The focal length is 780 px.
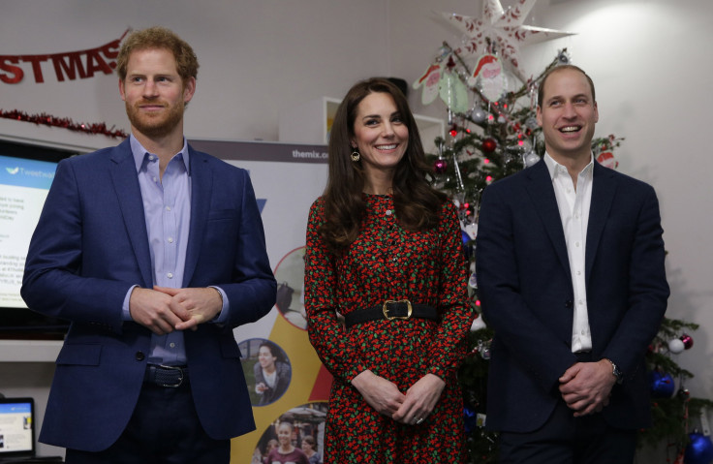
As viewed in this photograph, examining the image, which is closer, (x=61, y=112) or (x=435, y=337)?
(x=435, y=337)

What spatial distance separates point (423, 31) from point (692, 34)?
2292mm

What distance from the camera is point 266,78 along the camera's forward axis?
19.0 ft

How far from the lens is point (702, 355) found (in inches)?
168

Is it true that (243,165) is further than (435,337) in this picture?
Yes

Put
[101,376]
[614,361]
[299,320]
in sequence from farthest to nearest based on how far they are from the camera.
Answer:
[299,320] > [614,361] > [101,376]

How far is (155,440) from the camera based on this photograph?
1797 mm

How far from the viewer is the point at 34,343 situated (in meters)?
3.45

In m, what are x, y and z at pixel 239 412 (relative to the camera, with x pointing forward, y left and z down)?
(1.92, 0.29, 0.44)

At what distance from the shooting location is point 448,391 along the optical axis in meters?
2.22

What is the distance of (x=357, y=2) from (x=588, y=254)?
467cm

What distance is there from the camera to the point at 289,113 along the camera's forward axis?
5508mm

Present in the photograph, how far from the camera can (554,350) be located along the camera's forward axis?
212 cm

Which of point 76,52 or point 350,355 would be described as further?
point 76,52

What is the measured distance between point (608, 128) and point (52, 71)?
3.41m

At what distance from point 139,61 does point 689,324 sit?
3152 millimetres

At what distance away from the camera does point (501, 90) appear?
402 centimetres

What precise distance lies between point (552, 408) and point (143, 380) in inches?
42.7

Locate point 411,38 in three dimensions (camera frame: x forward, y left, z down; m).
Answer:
(6.35, -0.44, -1.57)

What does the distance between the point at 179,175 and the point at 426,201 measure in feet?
2.57

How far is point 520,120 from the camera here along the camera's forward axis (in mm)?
4074

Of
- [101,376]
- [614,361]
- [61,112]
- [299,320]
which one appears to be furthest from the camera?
[61,112]

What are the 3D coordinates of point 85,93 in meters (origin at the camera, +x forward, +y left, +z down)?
(4.88, 1.68, -0.86)
